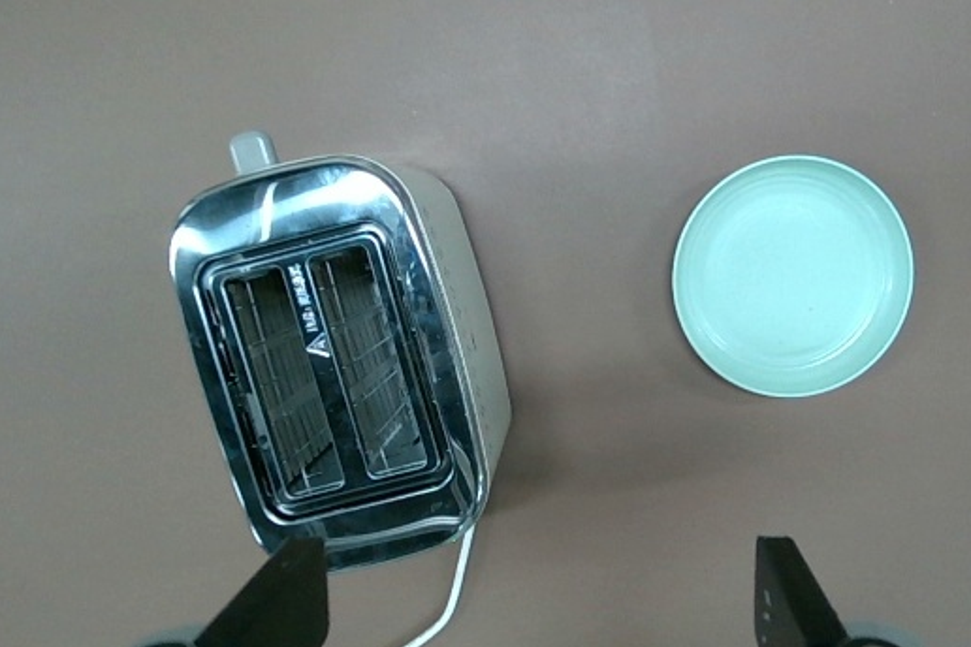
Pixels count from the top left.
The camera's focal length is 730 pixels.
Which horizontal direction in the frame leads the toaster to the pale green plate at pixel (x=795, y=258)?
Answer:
right
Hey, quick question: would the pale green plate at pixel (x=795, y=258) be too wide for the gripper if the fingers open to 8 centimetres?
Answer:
yes
